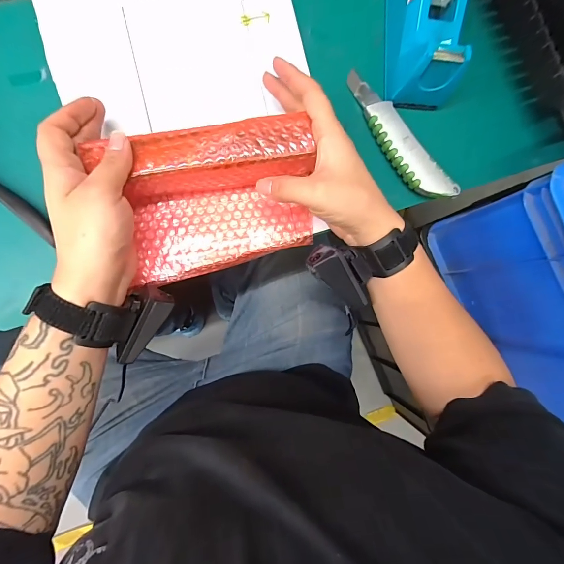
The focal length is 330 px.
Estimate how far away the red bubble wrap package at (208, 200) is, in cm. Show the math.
Opposite edges: (133, 216), (311, 216)
Real span across the view ≈ 16.3 cm
Apparent span = 311 - 133 = 178 px
Distance from the camera = focal length × real span / apparent span = 330 × 16.3 / 178 = 30.2 cm
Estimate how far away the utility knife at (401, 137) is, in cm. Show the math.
Opposite edges: (348, 73), (450, 197)
Real span across the view ≈ 16.8 cm
Apparent span = √((450 - 348)² + (197 - 73)²) = 161 px
Distance from the camera = focal length × real span / apparent span = 330 × 16.8 / 161 = 34.4 cm
